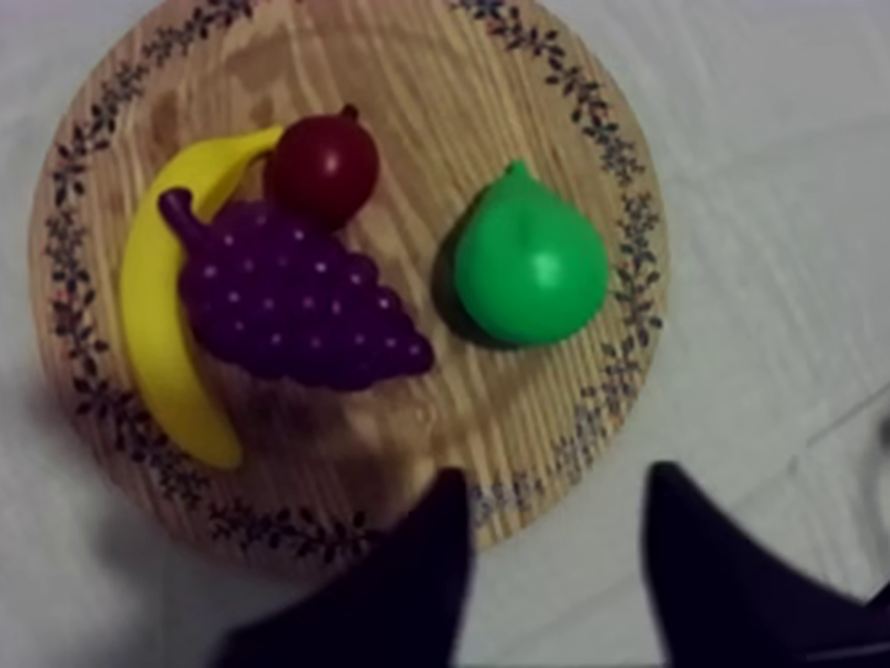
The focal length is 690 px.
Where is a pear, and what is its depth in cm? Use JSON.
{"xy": [524, 263], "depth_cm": 28.5}
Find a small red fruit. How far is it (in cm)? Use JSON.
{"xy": [322, 166], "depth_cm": 27.5}
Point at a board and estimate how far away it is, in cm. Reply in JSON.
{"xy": [400, 109], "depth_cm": 33.7}
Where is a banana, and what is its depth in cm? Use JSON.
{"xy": [158, 320], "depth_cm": 25.3}
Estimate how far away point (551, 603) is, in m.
0.34
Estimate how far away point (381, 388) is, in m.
0.32
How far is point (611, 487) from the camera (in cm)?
35.4
